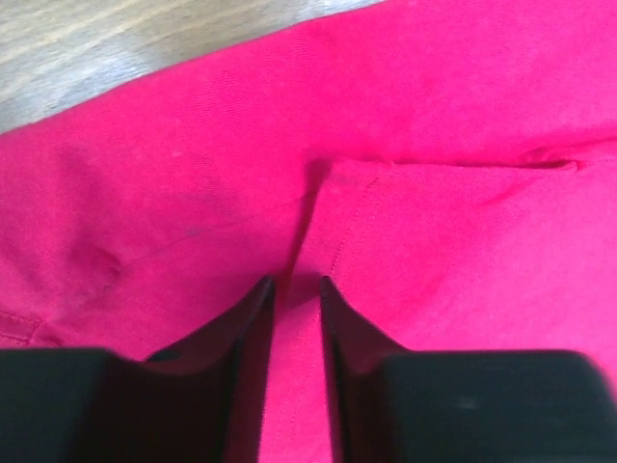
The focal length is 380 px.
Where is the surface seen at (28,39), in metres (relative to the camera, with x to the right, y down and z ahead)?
(-0.081, -0.056, 0.107)

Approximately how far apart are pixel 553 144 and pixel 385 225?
0.083m

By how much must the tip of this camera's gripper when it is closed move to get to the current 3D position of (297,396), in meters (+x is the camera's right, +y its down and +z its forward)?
(0.000, 0.059, 0.033)

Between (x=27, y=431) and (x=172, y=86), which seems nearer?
(x=27, y=431)

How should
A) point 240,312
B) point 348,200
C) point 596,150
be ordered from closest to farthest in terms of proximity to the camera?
point 240,312 → point 348,200 → point 596,150

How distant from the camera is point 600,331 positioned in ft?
0.717

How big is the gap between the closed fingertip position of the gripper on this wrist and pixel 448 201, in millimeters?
73

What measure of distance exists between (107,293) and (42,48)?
79 mm

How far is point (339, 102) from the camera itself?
0.433ft

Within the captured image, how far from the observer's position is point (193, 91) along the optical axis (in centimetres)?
11.6

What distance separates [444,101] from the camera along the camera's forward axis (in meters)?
0.142

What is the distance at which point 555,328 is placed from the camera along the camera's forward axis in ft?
0.680

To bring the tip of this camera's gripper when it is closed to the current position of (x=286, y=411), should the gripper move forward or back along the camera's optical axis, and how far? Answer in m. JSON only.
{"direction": "forward", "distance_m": 0.035}

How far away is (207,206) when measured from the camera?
130mm

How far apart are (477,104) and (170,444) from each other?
0.150 meters

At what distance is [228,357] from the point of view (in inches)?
2.99

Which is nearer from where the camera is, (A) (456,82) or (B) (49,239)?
(B) (49,239)

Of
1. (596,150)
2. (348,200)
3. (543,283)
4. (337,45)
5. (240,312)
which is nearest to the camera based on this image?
(240,312)

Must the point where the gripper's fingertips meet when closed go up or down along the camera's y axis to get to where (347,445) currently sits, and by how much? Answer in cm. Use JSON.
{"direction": "down", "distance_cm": 2.0}

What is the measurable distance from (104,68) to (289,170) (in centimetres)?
6.6

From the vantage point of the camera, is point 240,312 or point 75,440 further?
point 240,312

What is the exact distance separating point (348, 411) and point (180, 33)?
0.117 meters

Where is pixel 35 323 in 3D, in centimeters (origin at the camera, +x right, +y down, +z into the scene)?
(-9.3, 2.9, 12.5)

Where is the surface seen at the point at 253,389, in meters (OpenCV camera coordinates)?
(-0.016, 0.042, 0.103)

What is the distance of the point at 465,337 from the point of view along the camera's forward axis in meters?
0.194

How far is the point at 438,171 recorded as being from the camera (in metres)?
0.151
